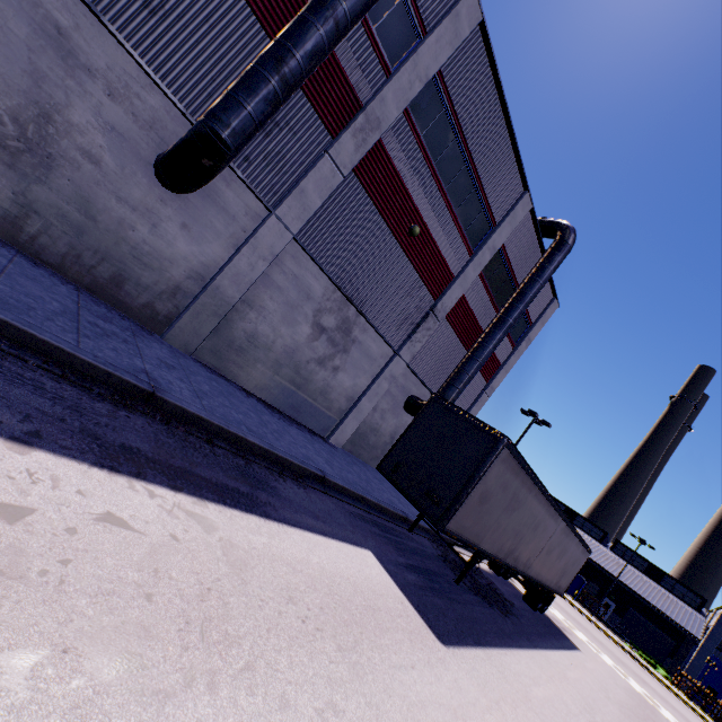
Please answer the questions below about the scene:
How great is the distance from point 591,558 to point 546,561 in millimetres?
44189

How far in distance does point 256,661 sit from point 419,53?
15.2 m

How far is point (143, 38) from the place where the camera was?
7961 millimetres

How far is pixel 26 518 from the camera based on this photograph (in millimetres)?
2893

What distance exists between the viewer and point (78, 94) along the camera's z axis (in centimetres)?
771

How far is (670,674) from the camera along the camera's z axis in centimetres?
4319

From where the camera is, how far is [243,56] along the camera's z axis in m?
9.09

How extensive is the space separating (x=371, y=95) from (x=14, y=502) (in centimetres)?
1305

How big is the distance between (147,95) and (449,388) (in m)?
14.6

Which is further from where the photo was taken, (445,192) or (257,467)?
(445,192)

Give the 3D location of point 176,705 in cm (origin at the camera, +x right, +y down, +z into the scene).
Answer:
(-126, 236, 247)

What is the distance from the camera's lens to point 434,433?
399 inches

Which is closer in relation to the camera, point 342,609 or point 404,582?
point 342,609

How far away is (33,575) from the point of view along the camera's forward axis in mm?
2549

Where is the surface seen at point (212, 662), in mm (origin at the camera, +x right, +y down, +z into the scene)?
(-1209, 2459, 2941)

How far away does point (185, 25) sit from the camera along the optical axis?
27.1ft

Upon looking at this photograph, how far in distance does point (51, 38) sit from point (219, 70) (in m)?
3.27

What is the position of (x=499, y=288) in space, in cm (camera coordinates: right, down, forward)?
(736, -388, 1923)

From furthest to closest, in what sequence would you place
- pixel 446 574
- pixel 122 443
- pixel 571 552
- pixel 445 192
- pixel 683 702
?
pixel 683 702, pixel 571 552, pixel 445 192, pixel 446 574, pixel 122 443

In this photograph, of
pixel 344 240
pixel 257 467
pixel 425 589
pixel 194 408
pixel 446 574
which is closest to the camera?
pixel 194 408

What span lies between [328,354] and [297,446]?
180 inches

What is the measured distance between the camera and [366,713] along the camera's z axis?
12.0ft

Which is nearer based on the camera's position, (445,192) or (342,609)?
(342,609)
